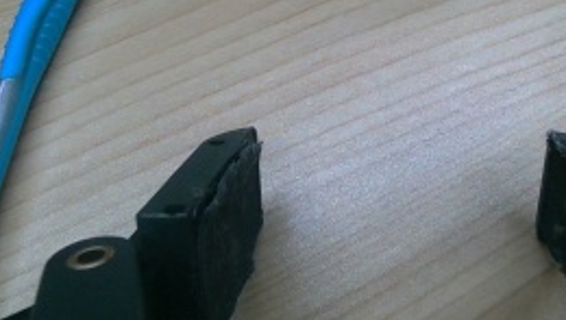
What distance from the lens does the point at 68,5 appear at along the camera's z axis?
0.140 m

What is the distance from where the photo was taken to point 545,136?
0.109m

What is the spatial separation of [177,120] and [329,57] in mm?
43

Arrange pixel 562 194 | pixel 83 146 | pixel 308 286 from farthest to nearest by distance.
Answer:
1. pixel 83 146
2. pixel 308 286
3. pixel 562 194

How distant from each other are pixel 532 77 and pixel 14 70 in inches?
5.15

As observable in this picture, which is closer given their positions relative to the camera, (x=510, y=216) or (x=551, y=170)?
(x=551, y=170)

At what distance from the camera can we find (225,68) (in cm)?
13.0

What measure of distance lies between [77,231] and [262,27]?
0.070 metres

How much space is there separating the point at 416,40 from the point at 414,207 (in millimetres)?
50

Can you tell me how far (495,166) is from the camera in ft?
0.351

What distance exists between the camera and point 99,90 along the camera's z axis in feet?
0.432

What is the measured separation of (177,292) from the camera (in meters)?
0.069

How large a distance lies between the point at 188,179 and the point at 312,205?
4.1cm

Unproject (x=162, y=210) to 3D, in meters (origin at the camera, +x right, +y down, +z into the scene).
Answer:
(-0.016, 0.007, 0.067)

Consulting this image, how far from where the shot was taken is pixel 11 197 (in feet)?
0.393

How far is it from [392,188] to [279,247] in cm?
2.9

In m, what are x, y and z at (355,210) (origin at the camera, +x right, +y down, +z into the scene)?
(0.017, 0.011, 0.107)

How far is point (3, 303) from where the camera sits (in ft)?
0.355

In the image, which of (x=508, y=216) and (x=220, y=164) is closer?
(x=220, y=164)

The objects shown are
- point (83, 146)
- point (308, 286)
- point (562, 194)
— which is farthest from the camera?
point (83, 146)

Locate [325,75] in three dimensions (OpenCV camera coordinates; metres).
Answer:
(0.012, -0.023, 0.125)

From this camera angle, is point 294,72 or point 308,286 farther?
point 294,72

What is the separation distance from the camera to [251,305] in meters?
0.101
